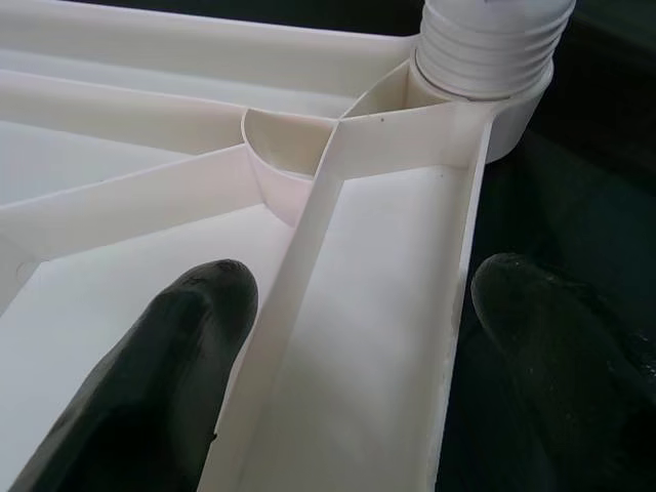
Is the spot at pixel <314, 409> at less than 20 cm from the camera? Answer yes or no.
yes
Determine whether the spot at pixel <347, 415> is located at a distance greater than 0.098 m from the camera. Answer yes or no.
yes
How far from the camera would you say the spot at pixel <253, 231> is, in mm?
171 mm
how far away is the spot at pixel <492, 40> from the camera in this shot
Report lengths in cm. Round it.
14 cm
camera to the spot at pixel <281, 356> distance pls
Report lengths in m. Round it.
0.14 m
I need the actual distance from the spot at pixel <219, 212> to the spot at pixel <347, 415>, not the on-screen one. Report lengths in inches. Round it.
4 in
